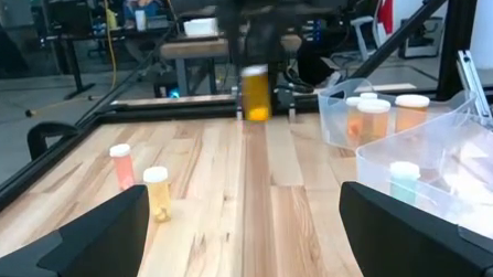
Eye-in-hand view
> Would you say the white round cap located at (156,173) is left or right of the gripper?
Looks like left.
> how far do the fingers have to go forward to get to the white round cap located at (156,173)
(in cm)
Looks like 27.4cm.
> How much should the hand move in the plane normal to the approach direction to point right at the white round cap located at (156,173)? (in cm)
The gripper should go 7.3cm to the left and 12.4cm down.
